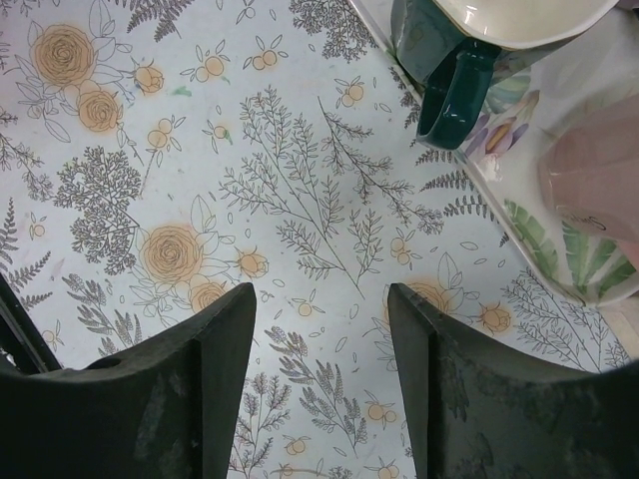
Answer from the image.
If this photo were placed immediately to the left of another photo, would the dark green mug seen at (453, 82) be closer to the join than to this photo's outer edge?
Yes
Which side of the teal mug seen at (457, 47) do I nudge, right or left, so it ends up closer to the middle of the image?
Right
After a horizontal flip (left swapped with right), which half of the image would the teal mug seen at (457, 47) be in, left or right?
Left
